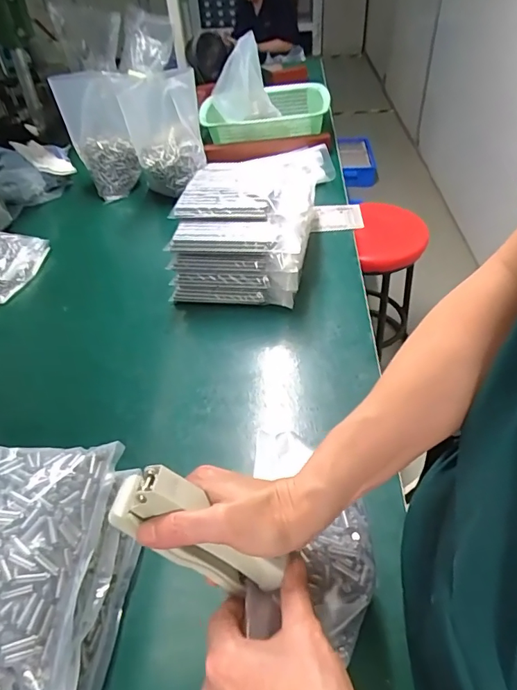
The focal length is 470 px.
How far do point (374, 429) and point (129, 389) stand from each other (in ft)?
1.316

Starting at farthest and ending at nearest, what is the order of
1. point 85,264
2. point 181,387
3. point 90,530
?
1. point 85,264
2. point 181,387
3. point 90,530

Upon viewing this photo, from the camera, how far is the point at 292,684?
0.752 ft

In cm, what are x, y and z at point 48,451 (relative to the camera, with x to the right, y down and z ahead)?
(-17.6, 8.9, 39.8)

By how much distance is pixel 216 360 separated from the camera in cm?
64.3

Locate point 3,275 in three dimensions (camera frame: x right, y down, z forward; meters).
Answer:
(-0.416, -0.113, 0.776)

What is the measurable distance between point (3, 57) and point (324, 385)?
3.903ft

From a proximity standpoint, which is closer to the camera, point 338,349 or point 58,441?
point 58,441

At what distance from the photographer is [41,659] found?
0.979 ft

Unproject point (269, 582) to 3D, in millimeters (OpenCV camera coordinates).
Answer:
(7, 155, 306)

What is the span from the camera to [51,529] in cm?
34.5

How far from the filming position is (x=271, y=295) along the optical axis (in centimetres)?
69.4

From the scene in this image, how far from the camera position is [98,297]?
0.771 metres

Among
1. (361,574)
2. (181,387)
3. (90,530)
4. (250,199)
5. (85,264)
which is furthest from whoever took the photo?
(85,264)

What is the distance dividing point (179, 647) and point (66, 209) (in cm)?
88.0

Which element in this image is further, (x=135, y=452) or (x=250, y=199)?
(x=250, y=199)

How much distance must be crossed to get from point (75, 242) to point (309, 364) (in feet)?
1.740

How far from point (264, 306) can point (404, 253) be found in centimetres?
72.4

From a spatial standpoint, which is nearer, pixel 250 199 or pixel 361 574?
pixel 361 574

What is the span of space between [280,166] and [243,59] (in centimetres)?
22.8

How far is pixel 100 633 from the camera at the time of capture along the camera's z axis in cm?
38.1

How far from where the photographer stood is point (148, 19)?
149.1 centimetres

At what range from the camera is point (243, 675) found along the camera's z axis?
236 millimetres
